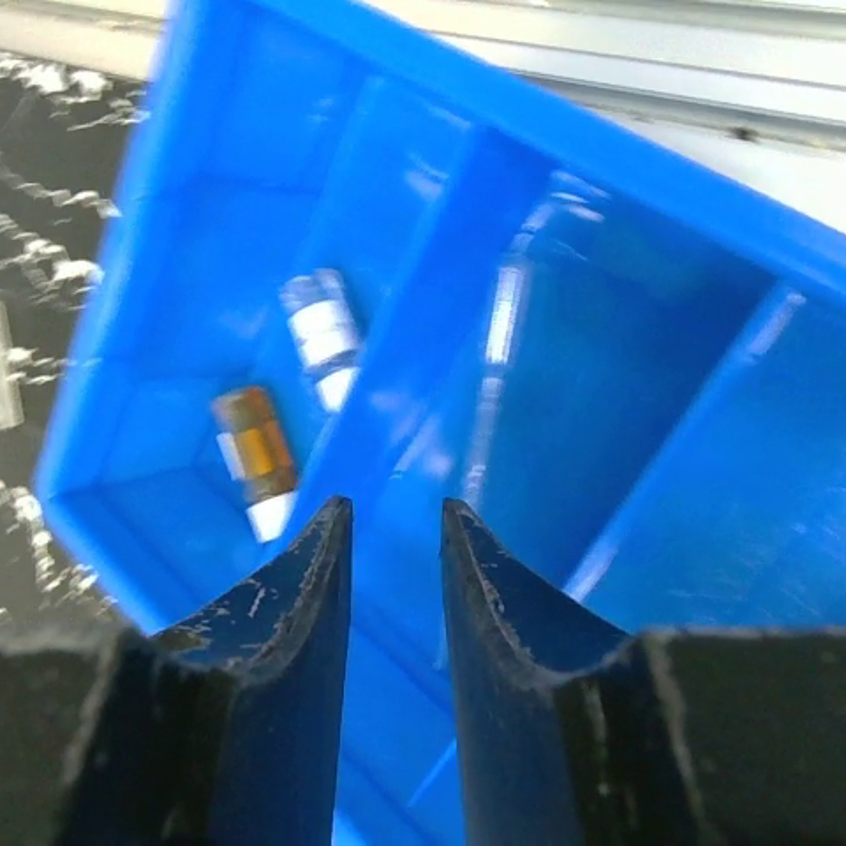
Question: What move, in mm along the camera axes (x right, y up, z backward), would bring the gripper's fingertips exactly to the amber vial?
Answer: (-62, 13, -135)

